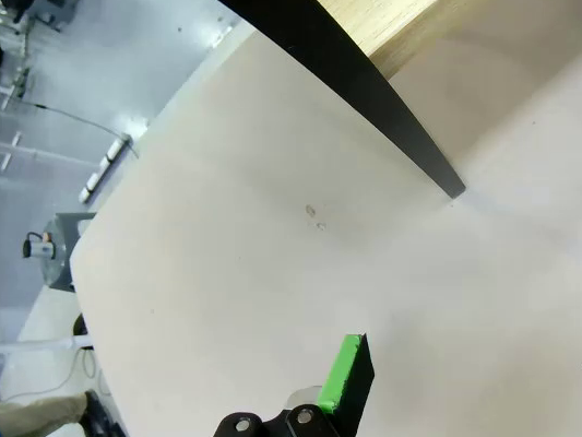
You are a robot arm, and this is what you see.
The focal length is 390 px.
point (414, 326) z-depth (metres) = 0.196
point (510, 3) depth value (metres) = 0.209
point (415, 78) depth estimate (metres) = 0.218
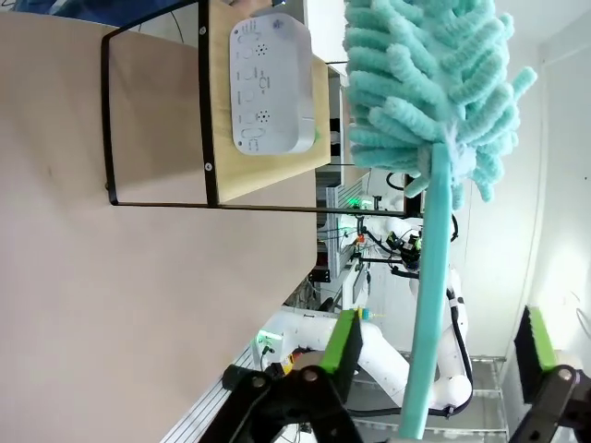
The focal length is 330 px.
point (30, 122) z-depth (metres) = 0.260
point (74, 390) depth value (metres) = 0.331
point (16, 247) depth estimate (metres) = 0.257
